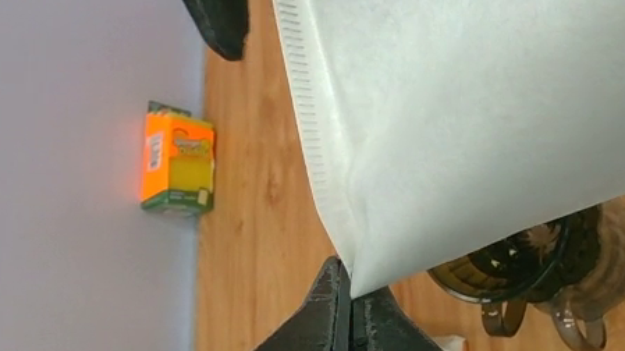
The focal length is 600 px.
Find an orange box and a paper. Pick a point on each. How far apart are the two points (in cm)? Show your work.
Orange box: at (180, 135), depth ≈ 81.2 cm
Paper: at (553, 34), depth ≈ 9.6 cm
Difference in the image plane ≈ 27.7 cm
Depth difference = 81.2 - 9.6 = 71.6 cm
Straight-line distance = √(difference in the image plane² + depth difference²) = √(27.7² + 71.6²) = 76.8 cm
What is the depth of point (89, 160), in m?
0.773
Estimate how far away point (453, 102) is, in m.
0.106
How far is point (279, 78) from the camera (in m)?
0.797
